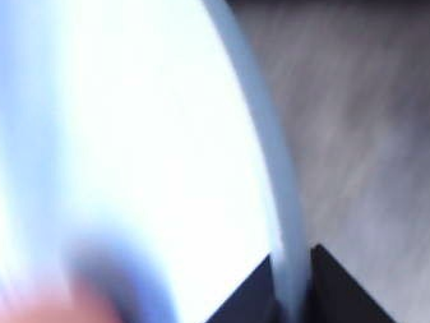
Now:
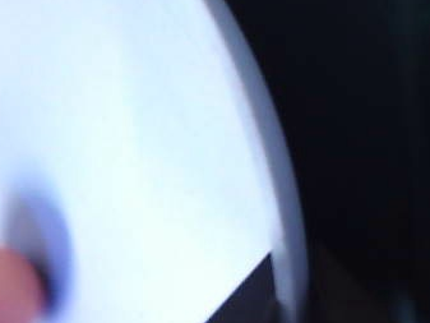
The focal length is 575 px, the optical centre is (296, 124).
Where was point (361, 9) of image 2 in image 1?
out of view
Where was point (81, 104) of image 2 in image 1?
out of view
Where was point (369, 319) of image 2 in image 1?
on the gripper
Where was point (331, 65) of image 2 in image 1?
out of view
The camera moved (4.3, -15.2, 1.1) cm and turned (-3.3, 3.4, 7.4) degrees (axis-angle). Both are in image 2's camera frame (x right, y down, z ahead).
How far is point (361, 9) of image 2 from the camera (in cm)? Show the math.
Same point in image 1: out of view, so can't triangulate
Estimated depth ~ 11.3 cm
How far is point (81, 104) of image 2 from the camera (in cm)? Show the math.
Same point in image 1: out of view, so can't triangulate
Estimated depth ~ 16.7 cm
